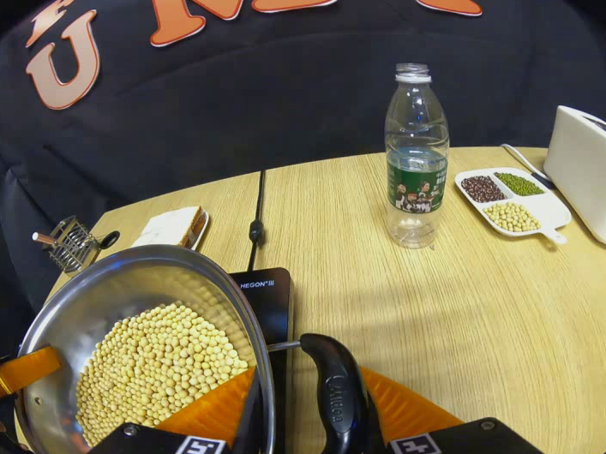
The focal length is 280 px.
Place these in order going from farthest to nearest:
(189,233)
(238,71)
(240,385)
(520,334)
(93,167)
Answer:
1. (93,167)
2. (238,71)
3. (189,233)
4. (520,334)
5. (240,385)

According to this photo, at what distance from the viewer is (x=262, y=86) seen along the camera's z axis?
46.6 cm

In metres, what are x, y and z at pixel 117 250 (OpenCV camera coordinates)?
(-0.336, 0.040, 0.417)

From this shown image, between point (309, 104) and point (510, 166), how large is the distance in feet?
1.334

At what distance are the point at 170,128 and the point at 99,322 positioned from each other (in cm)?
46.7

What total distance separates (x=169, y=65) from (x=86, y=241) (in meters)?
0.416

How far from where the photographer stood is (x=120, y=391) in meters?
0.149

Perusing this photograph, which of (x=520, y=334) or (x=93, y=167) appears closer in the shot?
(x=520, y=334)

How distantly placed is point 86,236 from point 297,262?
0.415 metres

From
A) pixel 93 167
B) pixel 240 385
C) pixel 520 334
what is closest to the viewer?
pixel 240 385

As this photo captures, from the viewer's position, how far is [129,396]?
0.145 meters

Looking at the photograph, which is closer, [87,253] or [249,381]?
[249,381]

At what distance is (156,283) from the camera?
0.205 metres

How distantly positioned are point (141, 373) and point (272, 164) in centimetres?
51.9

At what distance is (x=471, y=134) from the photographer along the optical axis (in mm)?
512

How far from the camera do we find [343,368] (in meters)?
0.103

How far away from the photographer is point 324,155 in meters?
0.579

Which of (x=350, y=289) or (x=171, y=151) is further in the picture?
(x=171, y=151)

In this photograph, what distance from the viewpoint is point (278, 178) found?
49.0 centimetres

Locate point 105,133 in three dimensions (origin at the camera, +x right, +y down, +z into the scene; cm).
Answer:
(-45.3, -26.1, 48.0)

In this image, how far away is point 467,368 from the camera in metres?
0.176

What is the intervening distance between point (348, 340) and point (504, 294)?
6.85 inches

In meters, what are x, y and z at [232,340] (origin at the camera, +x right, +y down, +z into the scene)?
(-0.050, 0.090, 0.174)
